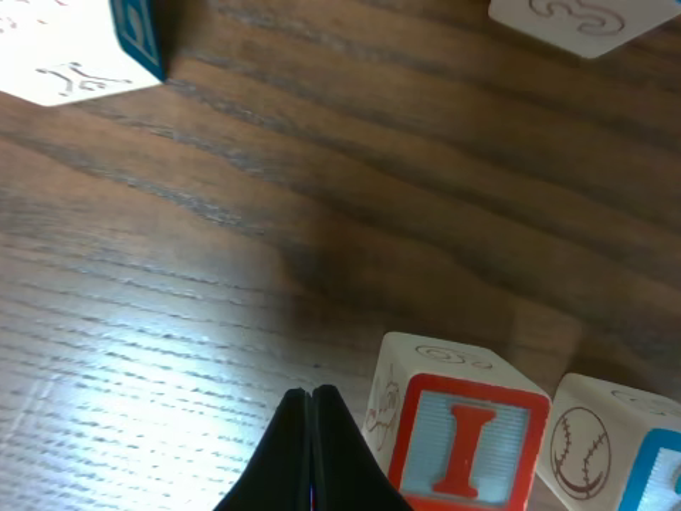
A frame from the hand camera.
Give me the range from the camera to the spot at pixel column 158, row 433. (Unit: centimeters) Format: JSON
Answer: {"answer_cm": 12.0}
Give me the range from the camera to the spot at pixel column 348, row 90. (Unit: centimeters) Format: JSON
Answer: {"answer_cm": 11.5}
Give me the range from the camera to the blue-edged block at column 54, row 51. (Unit: centimeters) Format: JSON
Answer: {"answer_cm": 8.1}
